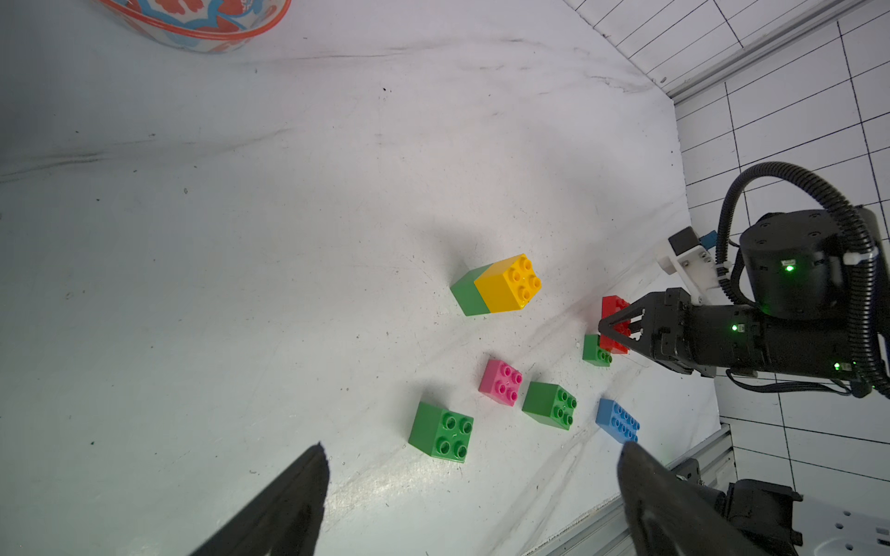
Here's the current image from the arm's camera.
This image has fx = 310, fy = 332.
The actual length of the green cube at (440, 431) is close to 47 mm.
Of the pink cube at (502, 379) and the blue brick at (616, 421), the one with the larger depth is the blue brick.
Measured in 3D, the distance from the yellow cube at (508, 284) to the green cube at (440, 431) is 114 mm.
